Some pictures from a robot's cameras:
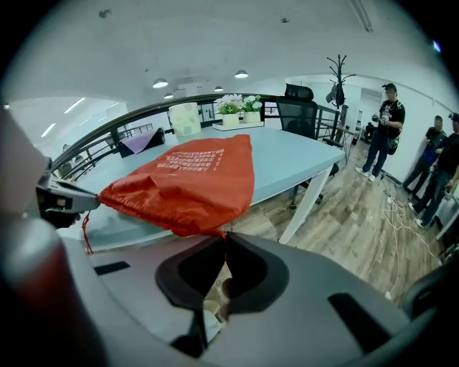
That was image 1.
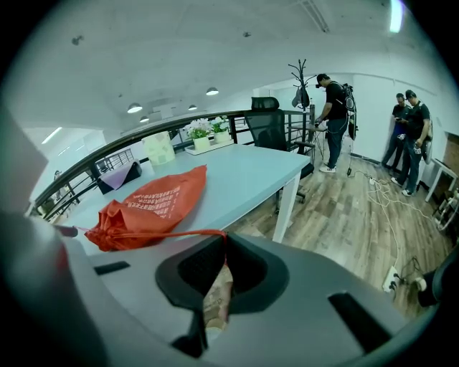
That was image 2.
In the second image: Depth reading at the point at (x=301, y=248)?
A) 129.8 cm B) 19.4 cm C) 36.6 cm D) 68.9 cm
D
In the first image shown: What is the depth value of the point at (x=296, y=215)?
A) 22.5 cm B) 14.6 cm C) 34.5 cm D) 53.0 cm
D
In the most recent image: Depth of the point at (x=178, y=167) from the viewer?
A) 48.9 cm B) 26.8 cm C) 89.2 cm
A
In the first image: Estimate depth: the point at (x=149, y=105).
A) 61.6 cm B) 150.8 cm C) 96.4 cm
A
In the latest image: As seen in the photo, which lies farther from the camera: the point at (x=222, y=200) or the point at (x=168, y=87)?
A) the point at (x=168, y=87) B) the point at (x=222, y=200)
A
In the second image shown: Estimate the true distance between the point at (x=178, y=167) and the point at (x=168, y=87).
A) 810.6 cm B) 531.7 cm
B
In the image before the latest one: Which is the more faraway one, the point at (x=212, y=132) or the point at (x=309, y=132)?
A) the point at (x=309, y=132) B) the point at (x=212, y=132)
A
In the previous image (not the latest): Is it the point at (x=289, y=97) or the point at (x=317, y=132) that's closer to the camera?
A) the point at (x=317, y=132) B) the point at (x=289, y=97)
B
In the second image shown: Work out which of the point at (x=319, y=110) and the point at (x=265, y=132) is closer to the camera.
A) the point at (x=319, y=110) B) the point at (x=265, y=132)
B
